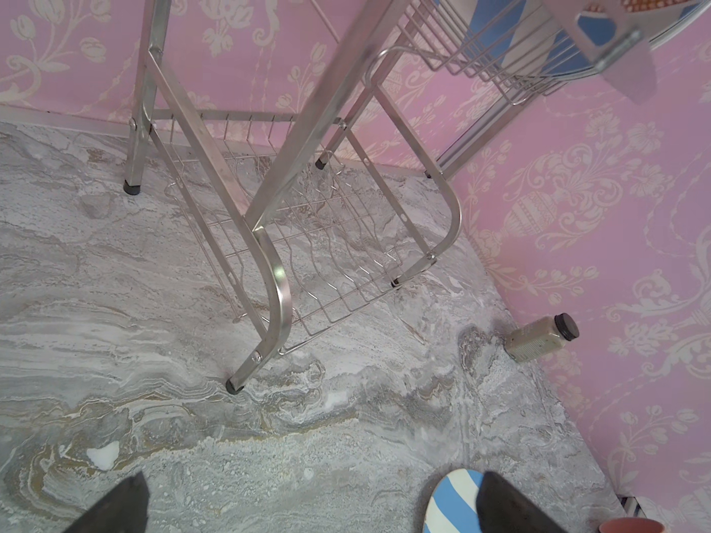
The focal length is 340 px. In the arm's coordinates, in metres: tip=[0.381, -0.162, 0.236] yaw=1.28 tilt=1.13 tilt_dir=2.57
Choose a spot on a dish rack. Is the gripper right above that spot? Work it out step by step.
Dish rack: pixel (280, 283)
Spot straight below the gripper: (155, 523)
Gap right in the picture ≈ 0.023 m
Gap up in the picture ≈ 0.124 m
Picture right, in the arm's axes = (cos(yaw), sin(yaw)) = (cos(1.28), sin(1.28)) = (0.287, 0.958)
Picture up, in the arm's axes = (-sin(yaw), cos(yaw)) = (-0.958, 0.287)
Move = gap right × picture right + gap up × picture up = 0.023 × (0.287, 0.958) + 0.124 × (-0.958, 0.287) = (-0.112, 0.058) m
Goal = tip + move = (0.381, -0.162) + (-0.112, 0.058) = (0.269, -0.104) m
Distance to move = √((-0.112)² + 0.058²) = 0.126 m
Lined up (within 0.02 m)? 0.126 ≥ 0.02, so no
